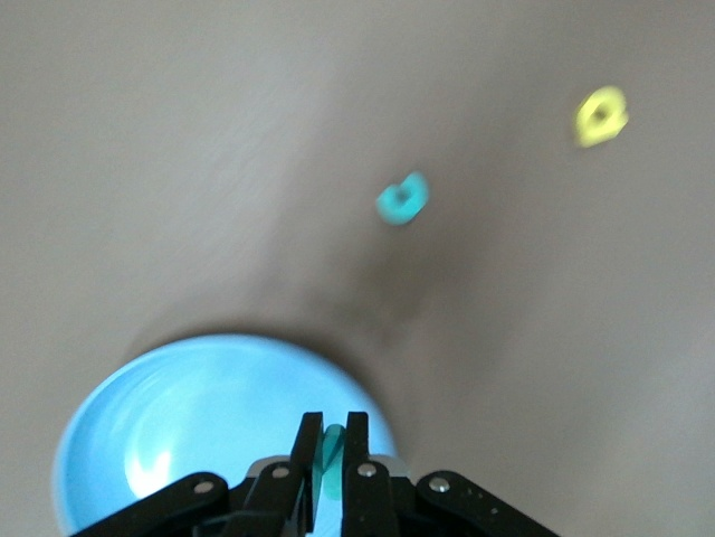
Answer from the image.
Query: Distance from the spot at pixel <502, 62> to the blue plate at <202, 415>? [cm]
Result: approximately 27.4 centimeters
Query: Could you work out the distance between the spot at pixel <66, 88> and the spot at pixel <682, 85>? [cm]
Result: approximately 34.9 centimeters
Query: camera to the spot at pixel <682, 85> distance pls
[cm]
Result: approximately 25.5 centimeters
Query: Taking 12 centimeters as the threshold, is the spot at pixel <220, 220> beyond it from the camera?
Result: yes
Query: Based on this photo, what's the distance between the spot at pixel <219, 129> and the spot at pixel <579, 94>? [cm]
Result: approximately 20.8 centimeters
